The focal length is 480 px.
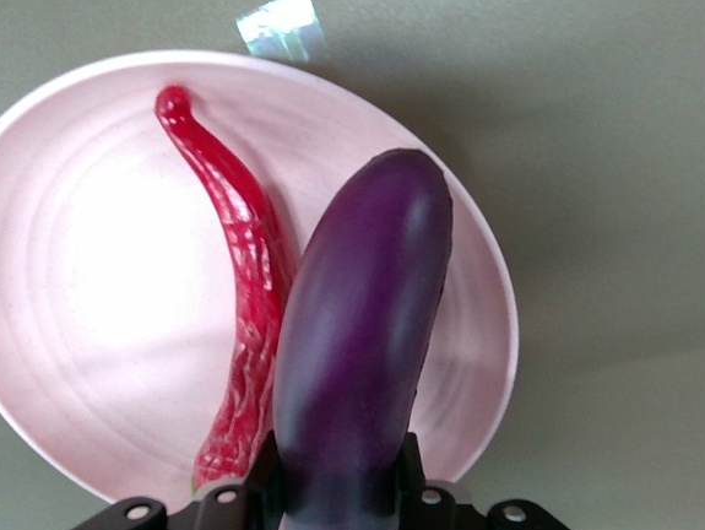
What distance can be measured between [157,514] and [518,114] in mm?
151

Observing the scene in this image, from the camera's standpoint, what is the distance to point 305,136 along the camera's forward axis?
0.155m

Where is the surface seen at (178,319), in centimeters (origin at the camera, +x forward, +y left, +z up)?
(19.1, 6.9, -2.2)

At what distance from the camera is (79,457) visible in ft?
0.643

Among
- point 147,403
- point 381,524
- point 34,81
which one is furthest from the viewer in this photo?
point 147,403

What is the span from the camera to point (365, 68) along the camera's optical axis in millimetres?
151

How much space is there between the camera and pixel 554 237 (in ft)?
0.549

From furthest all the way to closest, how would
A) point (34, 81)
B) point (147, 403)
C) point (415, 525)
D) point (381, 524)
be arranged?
point (147, 403), point (34, 81), point (381, 524), point (415, 525)

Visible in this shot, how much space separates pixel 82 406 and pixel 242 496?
116 millimetres

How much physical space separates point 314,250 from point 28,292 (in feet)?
0.409

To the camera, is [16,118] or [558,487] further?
[558,487]

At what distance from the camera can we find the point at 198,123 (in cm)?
15.0

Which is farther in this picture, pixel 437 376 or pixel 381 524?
pixel 437 376

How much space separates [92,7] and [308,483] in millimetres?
156

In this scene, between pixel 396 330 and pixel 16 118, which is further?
pixel 16 118

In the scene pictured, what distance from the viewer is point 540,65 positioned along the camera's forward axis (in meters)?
0.146

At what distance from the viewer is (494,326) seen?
160 millimetres

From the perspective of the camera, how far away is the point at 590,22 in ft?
0.460

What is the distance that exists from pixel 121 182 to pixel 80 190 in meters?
0.014

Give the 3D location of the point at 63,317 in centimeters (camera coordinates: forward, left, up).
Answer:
(18.7, 11.2, -2.0)

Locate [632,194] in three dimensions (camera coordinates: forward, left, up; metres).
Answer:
(0.159, -0.096, 0.024)

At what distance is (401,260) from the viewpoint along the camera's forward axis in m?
0.110

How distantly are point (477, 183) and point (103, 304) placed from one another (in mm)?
149
